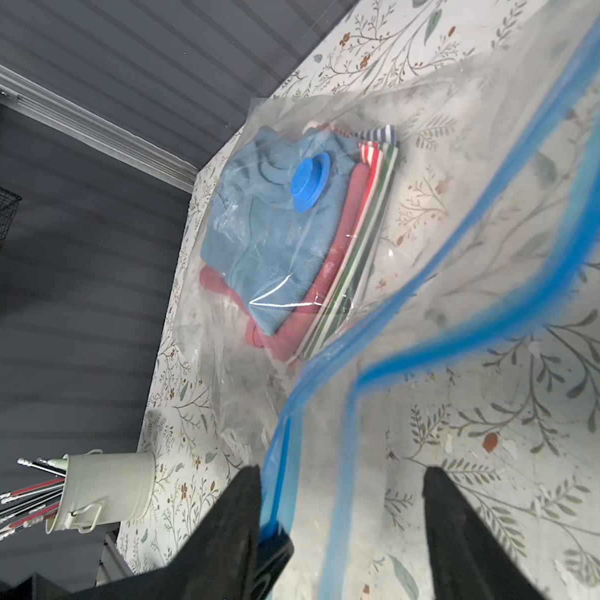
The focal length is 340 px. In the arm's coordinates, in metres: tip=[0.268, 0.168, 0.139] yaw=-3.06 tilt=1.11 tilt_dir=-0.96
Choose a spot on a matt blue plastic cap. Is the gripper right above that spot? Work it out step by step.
Matt blue plastic cap: pixel (310, 178)
Going straight down, the gripper lands at: (520, 475)
Offset right in the picture ≈ -0.101 m
Offset up in the picture ≈ 0.205 m
Picture right, in the arm's axes = (cos(yaw), sin(yaw)) = (cos(-3.06), sin(-3.06)) = (-0.997, -0.082)
Picture up, in the arm's axes = (-sin(yaw), cos(yaw)) = (0.082, -0.997)
Move = offset right × picture right + offset up × picture up = -0.101 × (-0.997, -0.082) + 0.205 × (0.082, -0.997) = (0.118, -0.196) m
New position = tip + move = (0.268, 0.168) + (0.118, -0.196) = (0.386, -0.028) m
Length of the move = √(0.118² + (-0.196)²) = 0.229 m
Lined up (within 0.02 m)? 0.229 ≥ 0.02, so no
